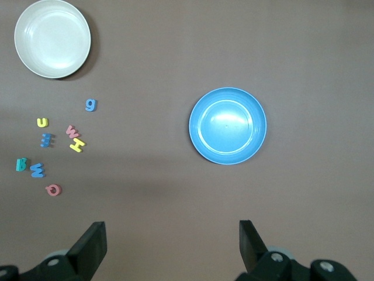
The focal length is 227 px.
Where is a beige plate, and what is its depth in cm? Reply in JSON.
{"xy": [52, 38], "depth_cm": 59.3}
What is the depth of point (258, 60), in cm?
59.0
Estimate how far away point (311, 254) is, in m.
0.610
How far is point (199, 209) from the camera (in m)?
0.614
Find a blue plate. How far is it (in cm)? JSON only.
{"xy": [227, 126], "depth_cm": 59.7}
